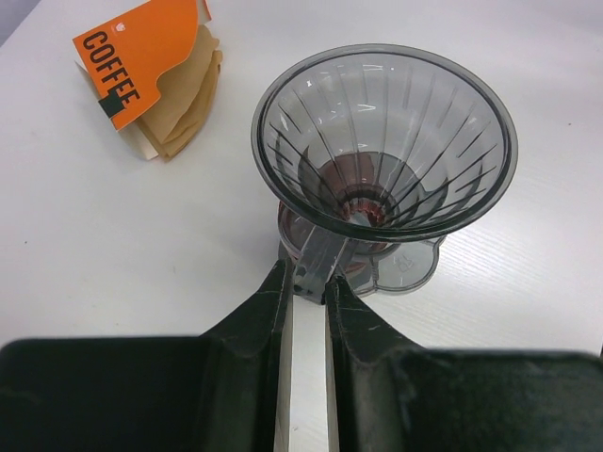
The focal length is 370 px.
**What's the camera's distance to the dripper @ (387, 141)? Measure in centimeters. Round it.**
Somewhere near 19 cm.

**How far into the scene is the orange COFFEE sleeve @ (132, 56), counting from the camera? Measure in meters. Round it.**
Estimated at 0.35 m.

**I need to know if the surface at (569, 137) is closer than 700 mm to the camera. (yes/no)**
Yes

